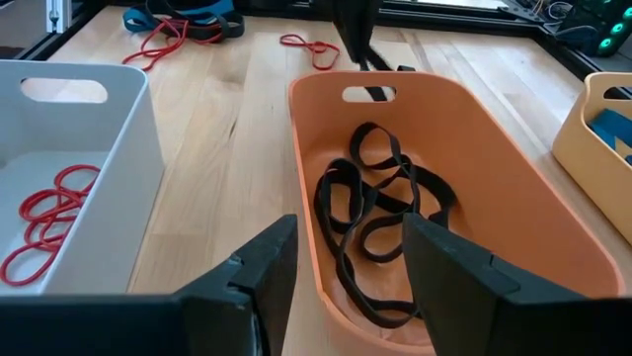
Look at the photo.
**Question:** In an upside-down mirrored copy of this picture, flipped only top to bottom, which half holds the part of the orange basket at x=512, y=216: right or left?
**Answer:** right

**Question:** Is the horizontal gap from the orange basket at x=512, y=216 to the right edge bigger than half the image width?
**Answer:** no

